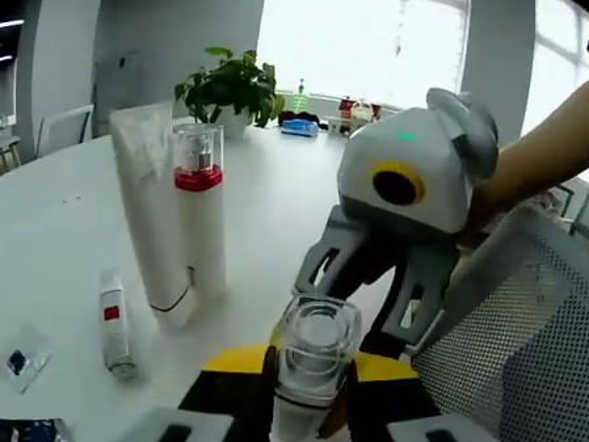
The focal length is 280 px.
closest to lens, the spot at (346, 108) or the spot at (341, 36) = the spot at (346, 108)
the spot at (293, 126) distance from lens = 45.8in
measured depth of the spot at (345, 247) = 6.6in
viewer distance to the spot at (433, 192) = 4.7in
